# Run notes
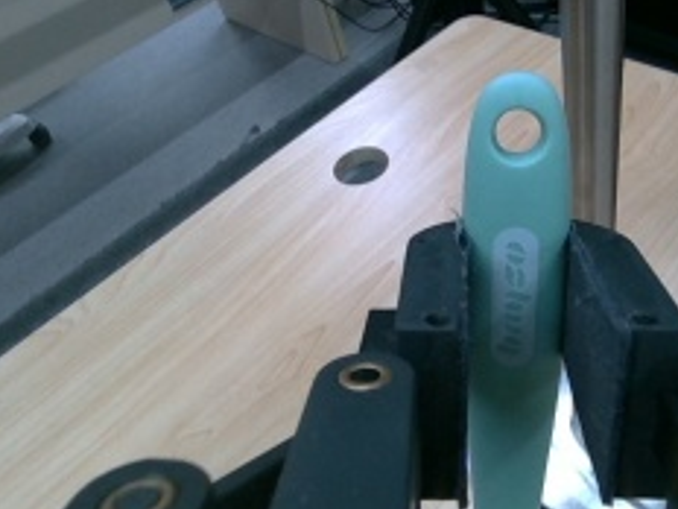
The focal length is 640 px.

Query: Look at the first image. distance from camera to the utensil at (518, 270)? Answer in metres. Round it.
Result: 0.1 m.
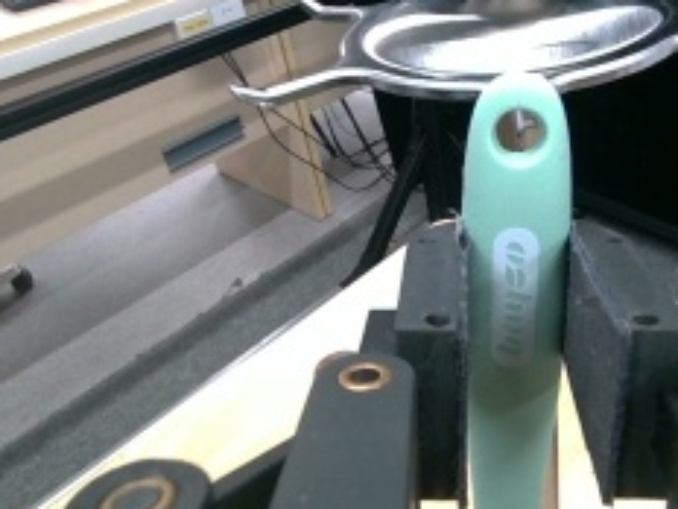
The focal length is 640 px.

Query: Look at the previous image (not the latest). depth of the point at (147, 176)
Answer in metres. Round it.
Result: 1.7 m.
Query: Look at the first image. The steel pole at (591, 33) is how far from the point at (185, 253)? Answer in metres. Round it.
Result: 0.4 m.
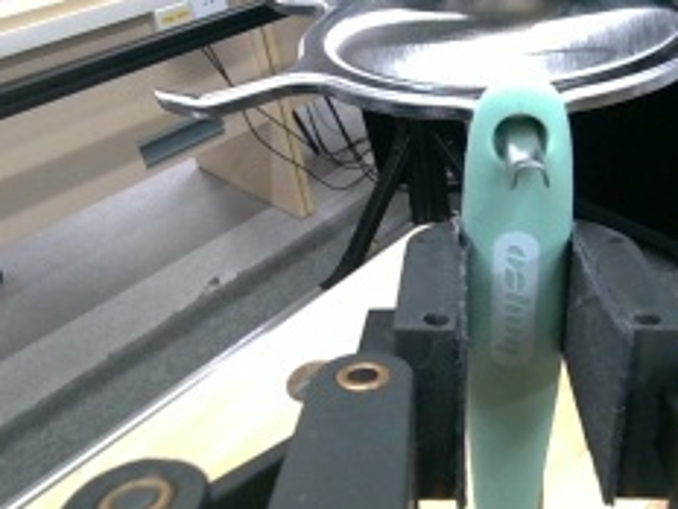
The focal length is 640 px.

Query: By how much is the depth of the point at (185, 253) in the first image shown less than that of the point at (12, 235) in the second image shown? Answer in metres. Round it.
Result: 0.9 m.
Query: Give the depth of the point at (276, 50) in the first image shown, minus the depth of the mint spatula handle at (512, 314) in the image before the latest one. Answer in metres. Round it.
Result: 1.9 m.
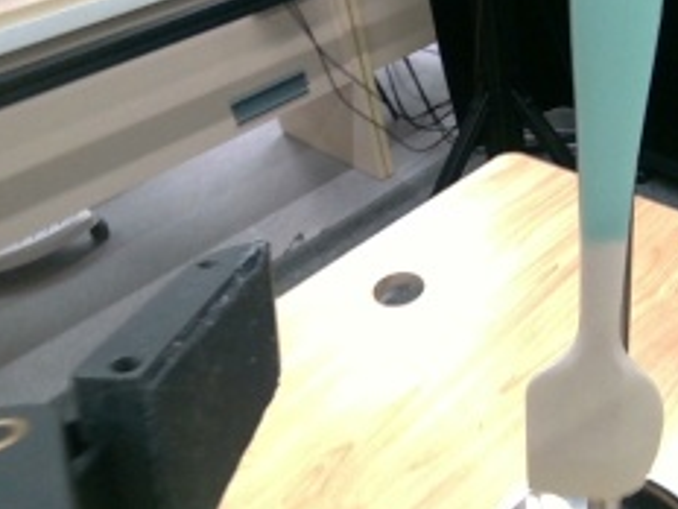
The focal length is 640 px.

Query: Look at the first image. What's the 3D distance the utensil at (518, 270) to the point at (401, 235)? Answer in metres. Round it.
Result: 0.4 m.
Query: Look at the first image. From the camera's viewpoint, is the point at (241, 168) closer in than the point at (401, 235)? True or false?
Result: False.
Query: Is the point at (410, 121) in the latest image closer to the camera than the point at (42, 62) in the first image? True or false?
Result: False.
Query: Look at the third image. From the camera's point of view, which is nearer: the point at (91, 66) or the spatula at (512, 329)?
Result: The spatula at (512, 329).
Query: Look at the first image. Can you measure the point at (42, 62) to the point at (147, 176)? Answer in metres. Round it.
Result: 0.4 m.
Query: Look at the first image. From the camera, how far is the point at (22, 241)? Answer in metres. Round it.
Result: 1.7 m.
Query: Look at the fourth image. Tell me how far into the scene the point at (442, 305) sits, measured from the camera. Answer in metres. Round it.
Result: 0.6 m.
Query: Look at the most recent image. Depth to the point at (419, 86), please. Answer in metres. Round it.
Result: 2.1 m.
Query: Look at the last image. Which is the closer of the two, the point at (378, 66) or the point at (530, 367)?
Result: The point at (530, 367).
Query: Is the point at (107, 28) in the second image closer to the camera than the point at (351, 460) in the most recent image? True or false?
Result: False.
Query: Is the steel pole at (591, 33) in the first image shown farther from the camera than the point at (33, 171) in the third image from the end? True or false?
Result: False.
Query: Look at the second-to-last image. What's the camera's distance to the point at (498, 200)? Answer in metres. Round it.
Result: 0.1 m.
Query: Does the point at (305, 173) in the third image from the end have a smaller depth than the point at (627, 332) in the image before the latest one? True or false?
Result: False.
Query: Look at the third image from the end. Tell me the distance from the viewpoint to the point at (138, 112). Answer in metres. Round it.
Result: 1.5 m.
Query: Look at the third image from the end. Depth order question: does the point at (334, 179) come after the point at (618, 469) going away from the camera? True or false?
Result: True.
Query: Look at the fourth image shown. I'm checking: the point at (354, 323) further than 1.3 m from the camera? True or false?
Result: False.
